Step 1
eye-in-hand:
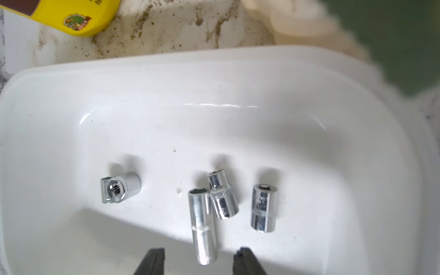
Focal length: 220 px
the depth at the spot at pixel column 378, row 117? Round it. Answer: Roughly 0.08m.
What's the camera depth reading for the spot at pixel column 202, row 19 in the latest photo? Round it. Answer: Roughly 0.14m.
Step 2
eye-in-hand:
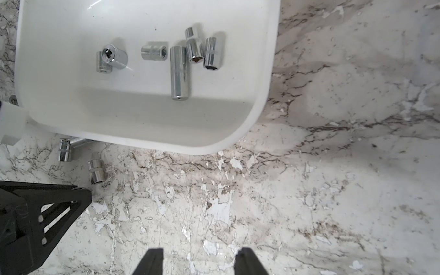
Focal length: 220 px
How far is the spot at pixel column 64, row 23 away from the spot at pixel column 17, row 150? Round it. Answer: Roughly 0.19m.
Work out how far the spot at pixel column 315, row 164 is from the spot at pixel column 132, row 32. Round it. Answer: Roughly 0.22m.
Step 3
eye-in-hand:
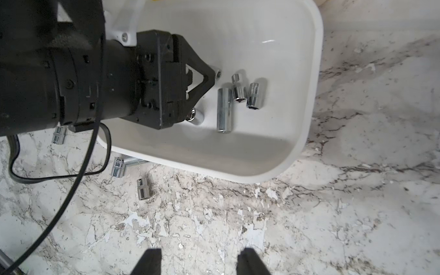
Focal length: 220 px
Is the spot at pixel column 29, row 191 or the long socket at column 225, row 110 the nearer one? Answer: The long socket at column 225, row 110.
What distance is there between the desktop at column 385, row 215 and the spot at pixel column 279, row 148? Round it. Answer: Roughly 0.10m.
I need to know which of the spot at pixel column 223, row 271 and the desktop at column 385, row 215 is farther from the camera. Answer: The spot at pixel column 223, row 271.
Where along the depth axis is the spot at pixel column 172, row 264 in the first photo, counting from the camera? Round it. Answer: Roughly 0.18m.
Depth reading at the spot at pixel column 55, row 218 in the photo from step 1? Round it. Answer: Roughly 0.18m.
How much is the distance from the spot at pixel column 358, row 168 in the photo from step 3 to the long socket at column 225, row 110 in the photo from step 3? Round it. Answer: Roughly 0.14m.
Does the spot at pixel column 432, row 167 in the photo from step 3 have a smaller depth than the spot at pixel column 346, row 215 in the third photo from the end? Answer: No.
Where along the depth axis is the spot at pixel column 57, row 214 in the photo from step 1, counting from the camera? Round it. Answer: Roughly 0.18m.
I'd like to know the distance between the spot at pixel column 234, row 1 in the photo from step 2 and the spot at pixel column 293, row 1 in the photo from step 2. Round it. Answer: Roughly 0.05m.
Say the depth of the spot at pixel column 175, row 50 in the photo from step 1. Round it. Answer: Roughly 0.15m.
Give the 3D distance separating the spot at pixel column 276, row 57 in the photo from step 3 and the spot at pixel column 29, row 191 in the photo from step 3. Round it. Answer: Roughly 0.48m.
